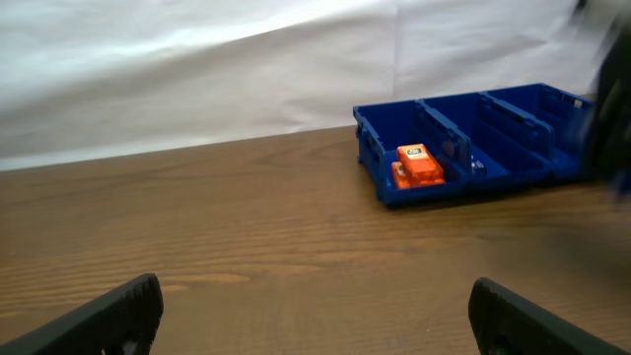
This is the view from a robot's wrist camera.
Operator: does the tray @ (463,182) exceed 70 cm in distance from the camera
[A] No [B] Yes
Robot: [A] No
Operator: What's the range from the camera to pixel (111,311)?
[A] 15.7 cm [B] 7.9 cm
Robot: [B] 7.9 cm
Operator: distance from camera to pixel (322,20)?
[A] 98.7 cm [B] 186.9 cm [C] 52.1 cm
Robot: [C] 52.1 cm
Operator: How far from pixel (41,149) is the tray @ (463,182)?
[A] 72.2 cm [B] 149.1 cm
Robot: [A] 72.2 cm
